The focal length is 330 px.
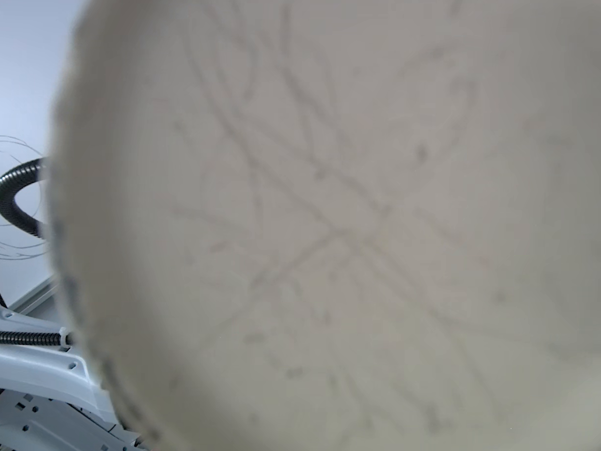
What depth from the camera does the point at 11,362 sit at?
0.284 metres

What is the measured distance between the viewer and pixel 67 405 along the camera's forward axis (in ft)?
1.254

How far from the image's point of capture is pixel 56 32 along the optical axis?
0.573 m

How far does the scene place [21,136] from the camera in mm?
597

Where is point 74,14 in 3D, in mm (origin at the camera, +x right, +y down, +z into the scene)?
(-363, -317, 573)

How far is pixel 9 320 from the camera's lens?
311mm

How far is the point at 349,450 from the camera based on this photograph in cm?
5.9

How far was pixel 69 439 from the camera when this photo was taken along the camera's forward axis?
1.229ft

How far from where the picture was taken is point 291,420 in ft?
0.203

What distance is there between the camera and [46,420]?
366 millimetres
